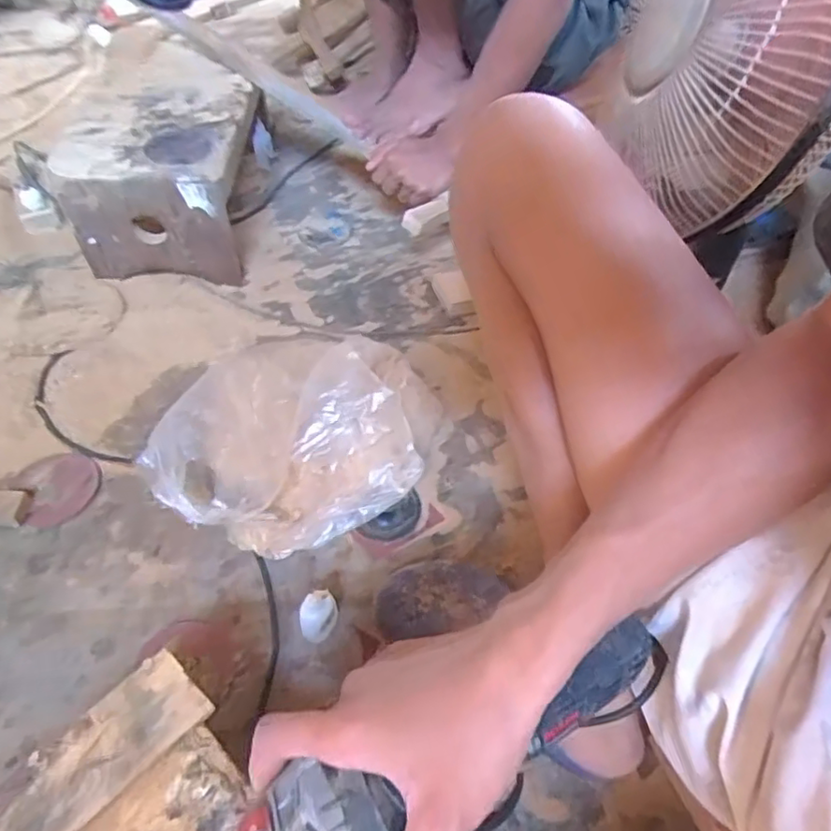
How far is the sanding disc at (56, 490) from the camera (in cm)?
72.2
